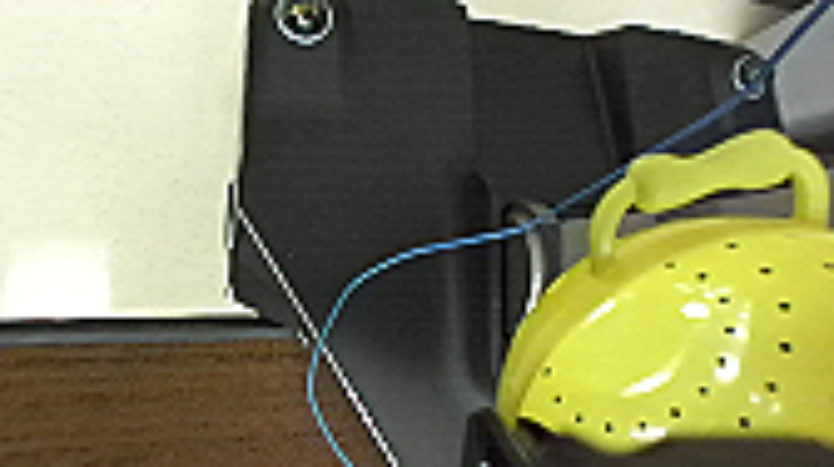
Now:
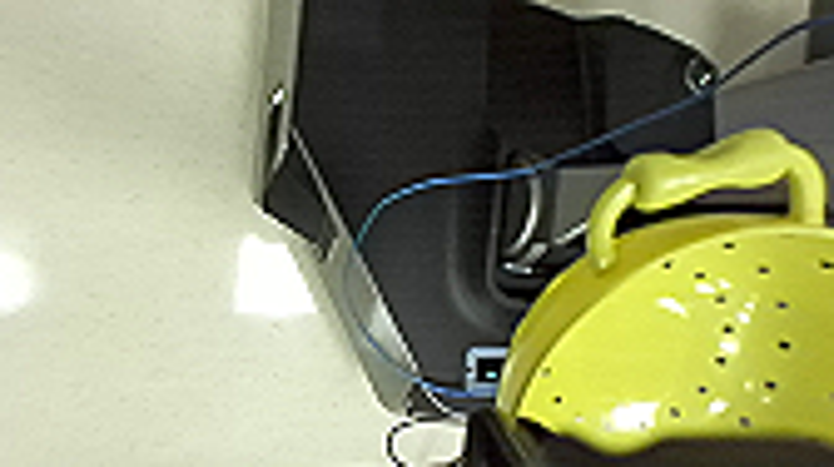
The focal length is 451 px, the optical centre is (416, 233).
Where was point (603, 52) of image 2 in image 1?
[618, 66]
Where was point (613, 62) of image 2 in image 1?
[632, 76]
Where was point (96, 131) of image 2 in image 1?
[92, 231]
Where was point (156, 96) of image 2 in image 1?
[148, 187]
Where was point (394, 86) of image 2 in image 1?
[358, 147]
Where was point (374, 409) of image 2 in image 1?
out of view
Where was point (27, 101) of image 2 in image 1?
[25, 210]
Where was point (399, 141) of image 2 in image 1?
[369, 210]
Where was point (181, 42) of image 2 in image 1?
[169, 129]
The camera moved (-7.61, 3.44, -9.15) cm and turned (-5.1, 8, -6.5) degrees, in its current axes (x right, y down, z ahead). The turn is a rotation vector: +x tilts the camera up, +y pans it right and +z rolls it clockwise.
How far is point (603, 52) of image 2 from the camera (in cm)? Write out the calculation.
Same point in image 1: (618, 66)
Lens distortion: small
Corrected for the turn = (618, 66) rotated by (5.1, -8, 6.5) degrees = (571, 50)
Shift in x = 571 − 603 = -32 px
Pixels from centre = 571 − 416 = 155 px
Depth = (focal length × move right − pixels from centre × move ahead) / shift = (451 × (-7.61) − 155 × (-9.15)) / (-32) = (-3432.11 − (-1418.25)) / (-32) = -2013.86 / (-32) = 62.9 cm
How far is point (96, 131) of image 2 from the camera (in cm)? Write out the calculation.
Same point in image 1: (92, 231)
Lens distortion: small
Corrected for the turn = (92, 231) rotated by (5.1, -8, 6.5) degrees = (-13, 142)
Shift in x = -13 − 96 = -109 px
Pixels from centre = -13 − 416 = -429 px
Depth = (focal length × move right − pixels from centre × move ahead) / shift = (451 × (-7.61) − (-429) × (-9.15)) / (-109) = (-3432.11 − 3925.35) / (-109) = -7357.46 / (-109) = 67.5 cm
